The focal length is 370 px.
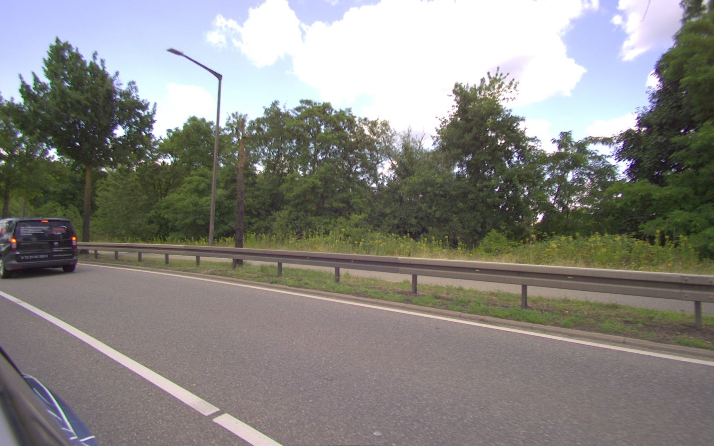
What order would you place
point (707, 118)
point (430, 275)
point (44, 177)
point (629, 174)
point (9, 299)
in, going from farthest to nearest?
1. point (44, 177)
2. point (629, 174)
3. point (707, 118)
4. point (9, 299)
5. point (430, 275)

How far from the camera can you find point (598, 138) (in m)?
19.8

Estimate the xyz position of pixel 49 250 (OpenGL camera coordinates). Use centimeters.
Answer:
(-817, -76, -1003)

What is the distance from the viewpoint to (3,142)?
78.3ft

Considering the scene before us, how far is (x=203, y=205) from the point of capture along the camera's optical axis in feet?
92.2

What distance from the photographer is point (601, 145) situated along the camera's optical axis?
19343 mm

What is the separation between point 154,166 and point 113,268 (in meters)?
27.0

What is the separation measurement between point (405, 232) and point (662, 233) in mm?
14610

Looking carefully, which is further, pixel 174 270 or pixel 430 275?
pixel 174 270

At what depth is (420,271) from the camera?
661 cm

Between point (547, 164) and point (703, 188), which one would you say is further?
point (547, 164)

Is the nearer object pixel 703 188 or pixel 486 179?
pixel 703 188

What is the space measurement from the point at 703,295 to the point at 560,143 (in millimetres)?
14641

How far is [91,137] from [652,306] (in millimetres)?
21551

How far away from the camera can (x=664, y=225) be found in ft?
45.3

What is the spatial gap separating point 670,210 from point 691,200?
2.49 m

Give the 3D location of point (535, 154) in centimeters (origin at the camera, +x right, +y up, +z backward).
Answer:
(948, 340, -1914)

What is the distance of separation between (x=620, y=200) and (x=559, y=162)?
413 centimetres

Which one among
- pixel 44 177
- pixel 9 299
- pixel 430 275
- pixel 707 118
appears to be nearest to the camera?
pixel 430 275

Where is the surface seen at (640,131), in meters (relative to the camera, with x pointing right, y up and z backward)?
(14.59, 4.41, -18.73)

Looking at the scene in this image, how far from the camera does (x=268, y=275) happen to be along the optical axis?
387 inches

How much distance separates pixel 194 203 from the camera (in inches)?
1064

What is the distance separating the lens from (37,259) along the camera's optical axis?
9785 mm
